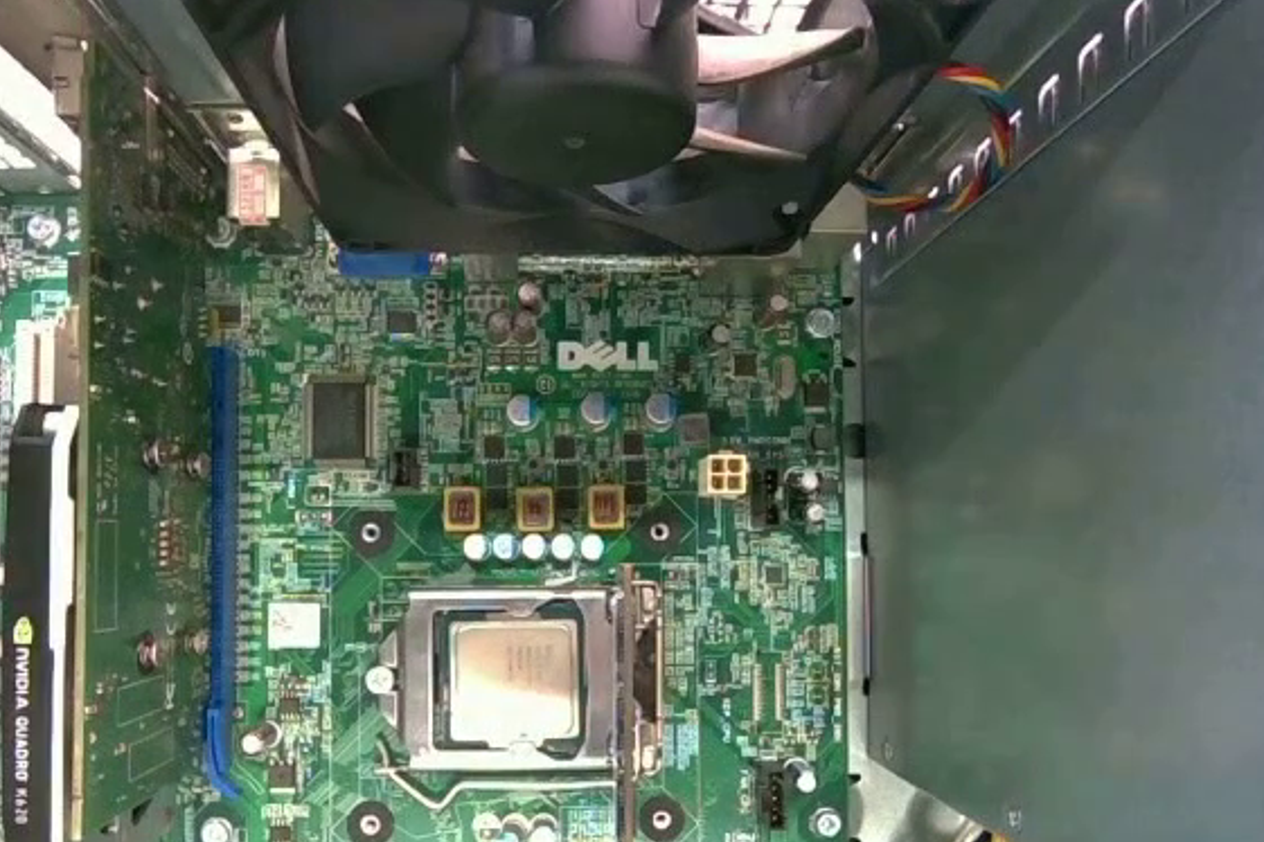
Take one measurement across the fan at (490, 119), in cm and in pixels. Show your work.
Actual span ≈ 9.2 cm
Edge pixels: (262, 119), (891, 119)
Span in pixels = 891 - 262 = 629 px
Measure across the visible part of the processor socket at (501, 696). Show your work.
Actual span ≈ 4.6 cm
Edge pixels: (501, 588), (501, 771)
Span in pixels = 771 - 588 = 183 px
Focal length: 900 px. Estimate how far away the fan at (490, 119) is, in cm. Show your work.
Distance from the camera = focal length * actual span / span in pixels = 900 * 9.2 / 629 = 13.2 cm
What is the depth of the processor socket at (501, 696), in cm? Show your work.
Distance from the camera = focal length * actual span / span in pixels = 900 * 4.6 / 183 = 22.6 cm
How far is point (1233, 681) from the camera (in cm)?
11.5
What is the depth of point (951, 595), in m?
0.20
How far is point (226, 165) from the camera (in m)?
0.21
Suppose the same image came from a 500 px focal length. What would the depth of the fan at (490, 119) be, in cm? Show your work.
Distance from the camera = focal length * actual span / span in pixels = 500 * 9.2 / 629 = 7.3 cm
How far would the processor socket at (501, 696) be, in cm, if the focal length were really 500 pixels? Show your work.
Distance from the camera = focal length * actual span / span in pixels = 500 * 4.6 / 183 = 12.6 cm
